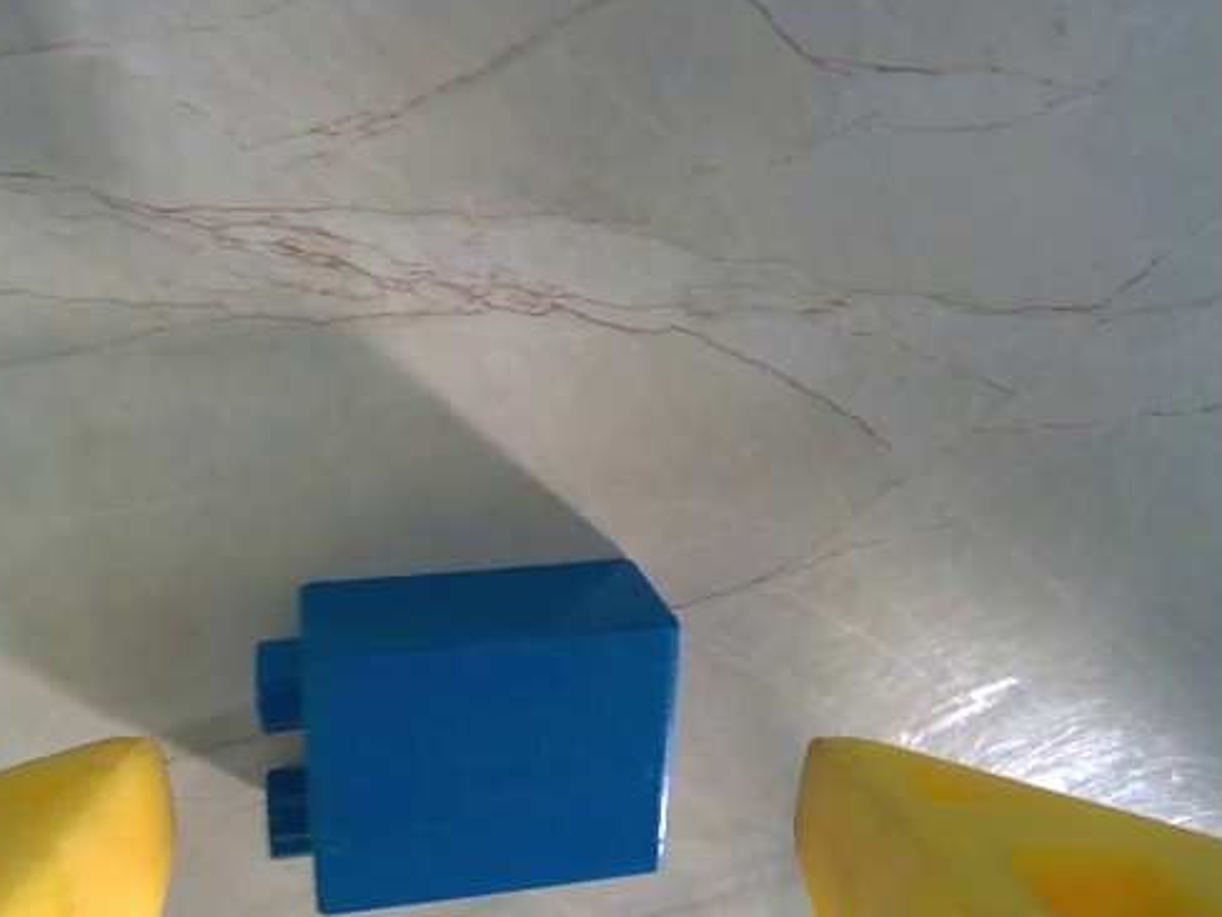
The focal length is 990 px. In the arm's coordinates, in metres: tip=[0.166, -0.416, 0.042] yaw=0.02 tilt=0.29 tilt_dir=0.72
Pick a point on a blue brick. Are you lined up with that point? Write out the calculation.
Blue brick: pixel (479, 730)
Where the gripper would land: (468, 747)
Offset right in the image ≈ 0.001 m
Offset up in the image ≈ 0.002 m
Image right, in the arm's axes = (cos(yaw), sin(yaw)) = (cos(0.02), sin(0.02)) = (1.000, 0.020)
Image up, in the arm's axes = (-sin(yaw), cos(yaw)) = (-0.020, 1.000)
Move = offset right × image right + offset up × image up = 0.001 × (1.000, 0.020) + 0.002 × (-0.020, 1.000) = (0.001, 0.002) m
New position = tip + move = (0.166, -0.416) + (0.001, 0.002) = (0.167, -0.414) m
Distance to move = √(0.001² + 0.002²) = 0.002 m
Lined up (within 0.02 m)? 0.002 < 0.02, so yes
